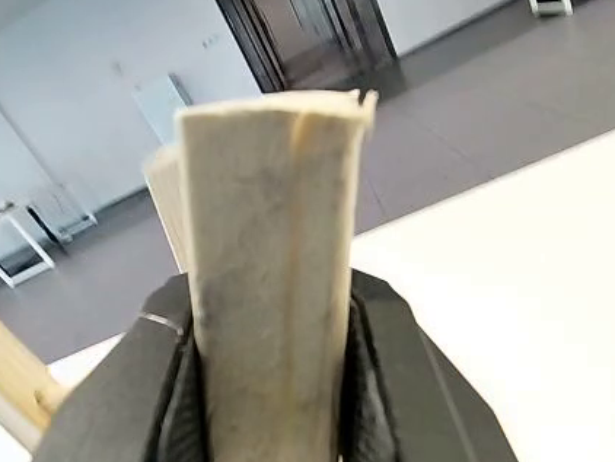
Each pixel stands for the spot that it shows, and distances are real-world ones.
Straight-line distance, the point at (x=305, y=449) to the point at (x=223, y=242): 1.5 inches.
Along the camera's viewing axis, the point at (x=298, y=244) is 2.5 inches out.
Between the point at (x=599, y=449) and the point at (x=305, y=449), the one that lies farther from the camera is the point at (x=599, y=449).
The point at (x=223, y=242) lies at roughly 2.5 inches from the camera.
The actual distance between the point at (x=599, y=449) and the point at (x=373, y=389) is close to 9.3 inches.
